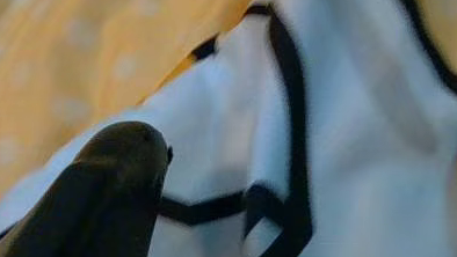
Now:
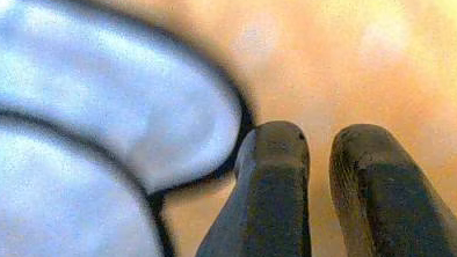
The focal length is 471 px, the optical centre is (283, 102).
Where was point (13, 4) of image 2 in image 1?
out of view
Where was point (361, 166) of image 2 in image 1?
on the gripper
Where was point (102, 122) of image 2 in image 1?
out of view
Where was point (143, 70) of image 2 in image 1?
out of view
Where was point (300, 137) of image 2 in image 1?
on the gripper
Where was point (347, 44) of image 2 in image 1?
out of view
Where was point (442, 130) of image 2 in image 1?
out of view
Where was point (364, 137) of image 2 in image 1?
on the gripper
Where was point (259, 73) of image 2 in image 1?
out of view
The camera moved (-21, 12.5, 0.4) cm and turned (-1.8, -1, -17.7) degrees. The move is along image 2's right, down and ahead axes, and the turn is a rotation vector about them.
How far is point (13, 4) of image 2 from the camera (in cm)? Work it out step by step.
In image 1: out of view, so can't triangulate
Depth ≈ 14.5 cm
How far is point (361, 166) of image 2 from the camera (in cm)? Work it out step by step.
In image 1: it moves with the camera, so can't triangulate
Depth ≈ 7.8 cm
